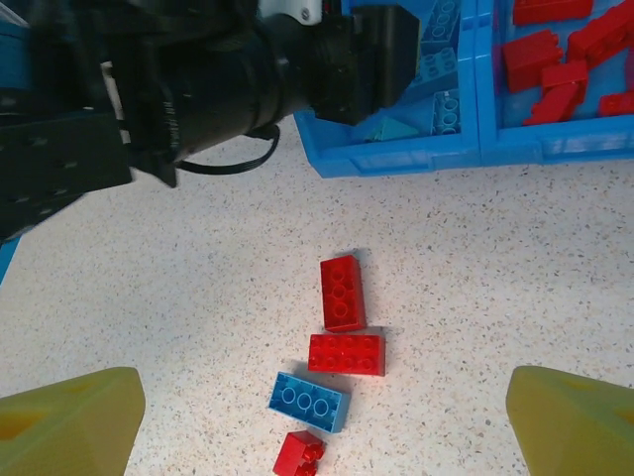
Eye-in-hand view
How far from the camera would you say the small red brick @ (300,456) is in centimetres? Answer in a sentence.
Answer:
The camera is 30 centimetres from the small red brick @ (300,456).
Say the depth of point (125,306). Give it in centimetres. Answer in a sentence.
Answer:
It's 49 centimetres away.
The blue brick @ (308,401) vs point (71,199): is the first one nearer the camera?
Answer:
No.
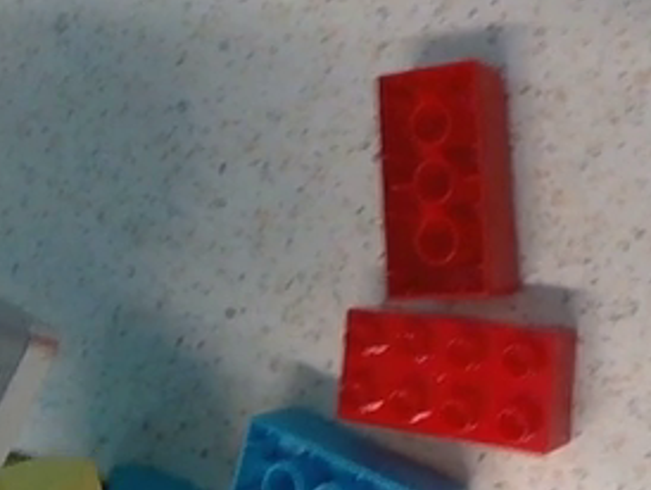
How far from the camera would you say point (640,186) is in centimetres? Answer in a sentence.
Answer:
The camera is 24 centimetres from point (640,186).
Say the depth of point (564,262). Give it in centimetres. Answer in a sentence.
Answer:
It's 25 centimetres away.
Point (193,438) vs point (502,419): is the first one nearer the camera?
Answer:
No.
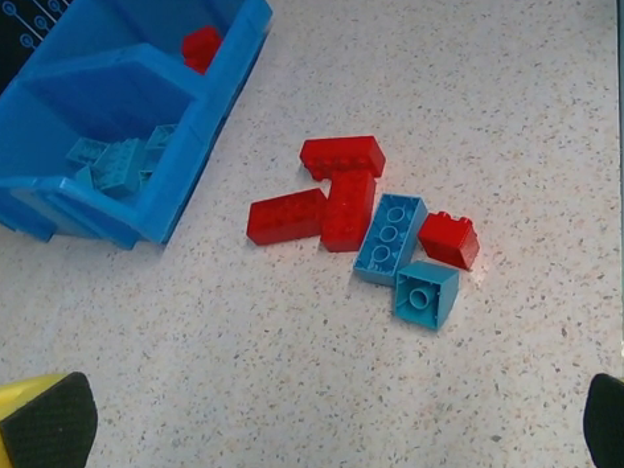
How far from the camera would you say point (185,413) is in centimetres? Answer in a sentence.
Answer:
The camera is 39 centimetres from point (185,413).
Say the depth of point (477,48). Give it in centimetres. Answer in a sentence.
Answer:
It's 45 centimetres away.
